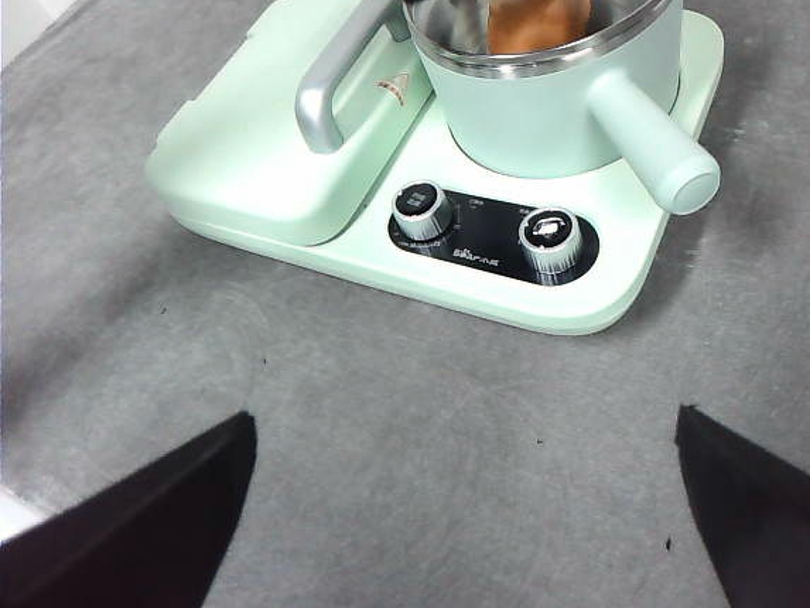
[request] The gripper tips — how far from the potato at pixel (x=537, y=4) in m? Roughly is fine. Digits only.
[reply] 0.30
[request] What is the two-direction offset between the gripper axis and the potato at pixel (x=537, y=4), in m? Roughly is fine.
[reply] right by 0.04; up by 0.09
